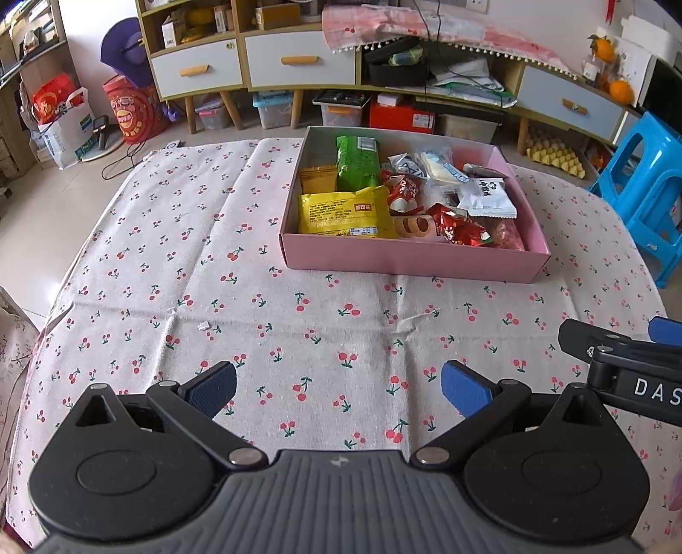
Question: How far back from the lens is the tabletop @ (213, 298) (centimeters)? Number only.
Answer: 27.7

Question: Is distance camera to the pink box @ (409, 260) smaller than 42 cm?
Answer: Yes

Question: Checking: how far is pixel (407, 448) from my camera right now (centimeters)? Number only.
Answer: 20.2

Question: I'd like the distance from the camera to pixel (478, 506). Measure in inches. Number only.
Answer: 1.7

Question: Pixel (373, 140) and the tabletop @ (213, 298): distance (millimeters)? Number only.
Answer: 254

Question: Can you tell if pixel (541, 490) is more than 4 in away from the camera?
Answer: No

